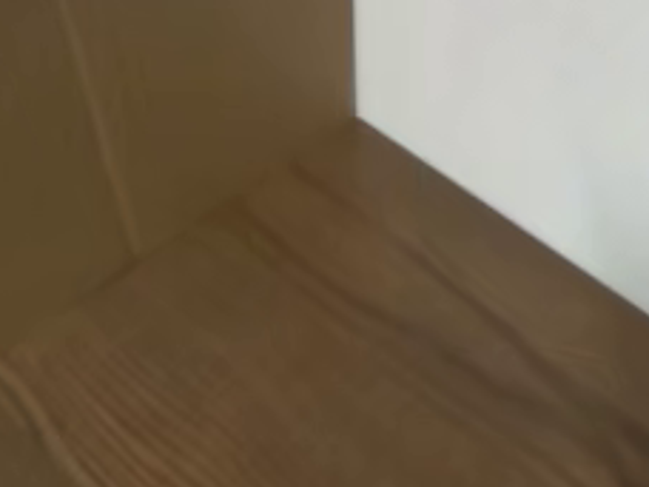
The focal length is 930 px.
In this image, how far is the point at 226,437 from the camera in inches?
23.57

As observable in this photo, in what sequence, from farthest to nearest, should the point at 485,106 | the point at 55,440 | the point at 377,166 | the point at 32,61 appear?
the point at 377,166 > the point at 485,106 > the point at 55,440 > the point at 32,61

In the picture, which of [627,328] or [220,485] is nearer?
[220,485]

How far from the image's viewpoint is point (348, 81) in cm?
76.3

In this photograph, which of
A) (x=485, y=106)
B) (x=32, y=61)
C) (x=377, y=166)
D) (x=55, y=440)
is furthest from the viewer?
(x=377, y=166)

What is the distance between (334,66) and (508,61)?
164 mm

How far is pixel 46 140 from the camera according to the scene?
589 mm

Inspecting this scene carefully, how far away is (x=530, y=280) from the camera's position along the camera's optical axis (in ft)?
2.211

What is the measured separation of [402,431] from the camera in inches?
23.37

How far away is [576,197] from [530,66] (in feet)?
0.329

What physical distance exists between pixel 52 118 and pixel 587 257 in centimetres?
37.5

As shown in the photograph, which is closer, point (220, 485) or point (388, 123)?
point (220, 485)

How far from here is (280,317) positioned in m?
0.664

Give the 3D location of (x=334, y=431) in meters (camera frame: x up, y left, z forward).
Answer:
(-0.122, -0.007, 0.597)

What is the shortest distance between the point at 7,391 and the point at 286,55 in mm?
304

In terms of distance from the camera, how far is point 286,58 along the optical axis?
69.6 centimetres

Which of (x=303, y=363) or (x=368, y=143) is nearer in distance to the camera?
(x=303, y=363)

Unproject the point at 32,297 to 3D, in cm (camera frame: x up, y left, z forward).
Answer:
(-3.8, 19.4, 64.7)

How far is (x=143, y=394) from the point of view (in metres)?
0.625

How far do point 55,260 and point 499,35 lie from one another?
0.333m

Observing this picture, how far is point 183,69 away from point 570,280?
31.0 cm

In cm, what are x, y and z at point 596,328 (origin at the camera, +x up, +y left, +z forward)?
(-6.1, -19.4, 64.0)

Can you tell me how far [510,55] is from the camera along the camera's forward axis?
619 millimetres
